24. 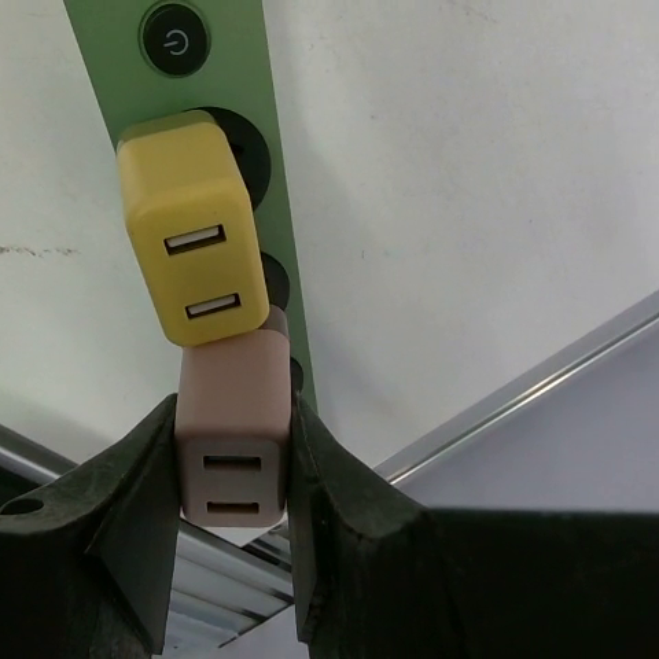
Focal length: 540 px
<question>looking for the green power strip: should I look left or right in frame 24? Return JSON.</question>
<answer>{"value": "left"}</answer>
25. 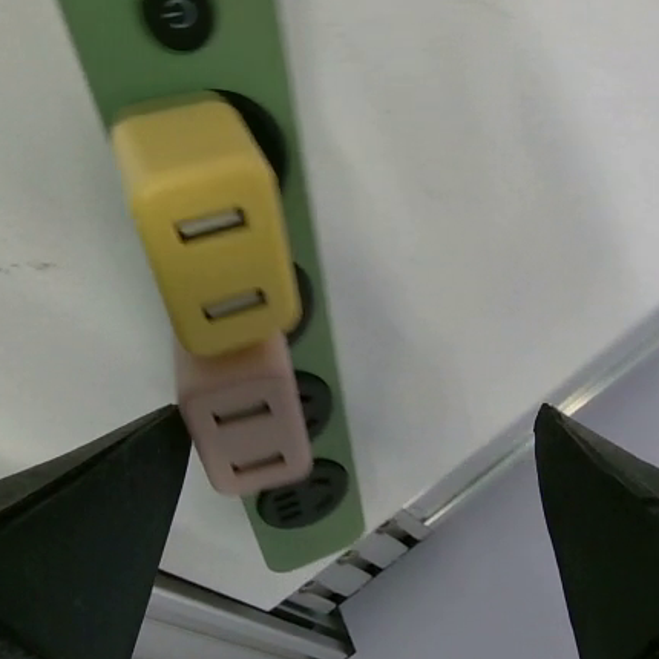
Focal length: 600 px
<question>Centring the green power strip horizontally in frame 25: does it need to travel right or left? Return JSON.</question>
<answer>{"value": "right"}</answer>
